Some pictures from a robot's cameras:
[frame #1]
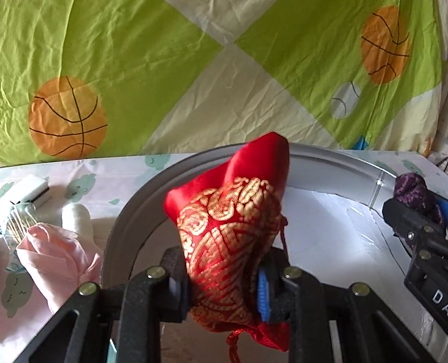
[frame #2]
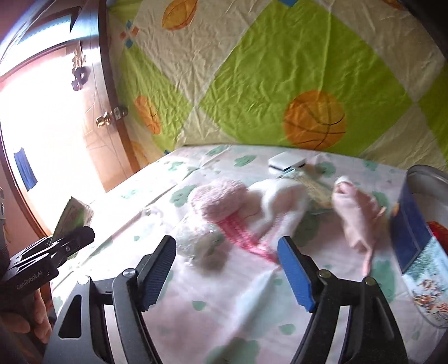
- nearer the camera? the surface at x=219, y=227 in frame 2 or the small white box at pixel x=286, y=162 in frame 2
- the surface at x=219, y=227 in frame 2
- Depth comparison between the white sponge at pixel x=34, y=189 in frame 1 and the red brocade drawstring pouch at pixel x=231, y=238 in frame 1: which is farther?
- the white sponge
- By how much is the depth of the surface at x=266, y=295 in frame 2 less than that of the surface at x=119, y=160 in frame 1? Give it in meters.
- 0.198 metres
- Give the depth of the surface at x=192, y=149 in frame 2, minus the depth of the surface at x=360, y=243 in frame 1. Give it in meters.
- 0.358 metres
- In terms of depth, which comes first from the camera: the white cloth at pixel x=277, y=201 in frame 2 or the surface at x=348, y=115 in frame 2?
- the white cloth at pixel x=277, y=201 in frame 2
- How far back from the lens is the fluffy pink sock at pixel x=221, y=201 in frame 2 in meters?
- 0.198 metres
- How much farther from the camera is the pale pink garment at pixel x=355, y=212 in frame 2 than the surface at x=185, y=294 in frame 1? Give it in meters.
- 0.070 metres
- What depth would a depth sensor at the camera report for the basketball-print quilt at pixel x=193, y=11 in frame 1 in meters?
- 0.222 metres
